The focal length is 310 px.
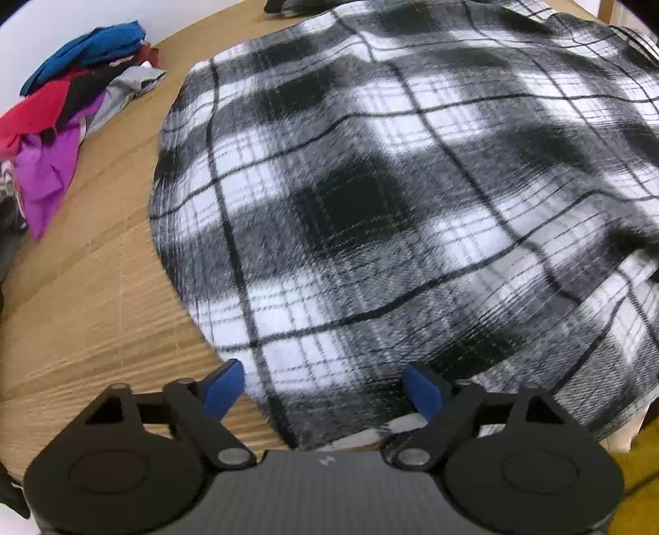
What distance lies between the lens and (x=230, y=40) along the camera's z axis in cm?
34.1

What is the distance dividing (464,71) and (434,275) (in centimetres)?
20.5

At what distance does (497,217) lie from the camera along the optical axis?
0.173m

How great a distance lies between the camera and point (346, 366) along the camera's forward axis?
0.553 feet

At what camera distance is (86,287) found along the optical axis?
0.810 feet

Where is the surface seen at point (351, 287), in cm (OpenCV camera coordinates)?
(1.4, -0.4, 18.2)

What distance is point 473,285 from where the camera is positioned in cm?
16.5

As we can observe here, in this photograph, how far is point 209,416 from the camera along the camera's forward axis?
0.075 meters

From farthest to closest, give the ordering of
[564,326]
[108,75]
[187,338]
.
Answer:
[108,75] > [187,338] > [564,326]

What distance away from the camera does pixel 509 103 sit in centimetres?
19.1

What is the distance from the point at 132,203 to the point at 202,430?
0.943 feet

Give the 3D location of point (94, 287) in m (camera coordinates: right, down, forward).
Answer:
(-0.229, -0.007, 0.243)

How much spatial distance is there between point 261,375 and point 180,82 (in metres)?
0.414

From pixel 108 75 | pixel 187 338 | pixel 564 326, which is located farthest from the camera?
pixel 108 75

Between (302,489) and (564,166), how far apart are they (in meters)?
0.257

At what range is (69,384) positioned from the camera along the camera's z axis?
21.9cm

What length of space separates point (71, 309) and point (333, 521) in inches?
13.44

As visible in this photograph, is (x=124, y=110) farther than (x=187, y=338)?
Yes

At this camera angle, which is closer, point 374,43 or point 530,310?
point 530,310

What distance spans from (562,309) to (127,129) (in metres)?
0.517

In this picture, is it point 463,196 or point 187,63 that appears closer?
point 463,196

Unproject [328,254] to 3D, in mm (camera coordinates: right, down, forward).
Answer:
(1, -24, 191)

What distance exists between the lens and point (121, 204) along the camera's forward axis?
10.59 inches
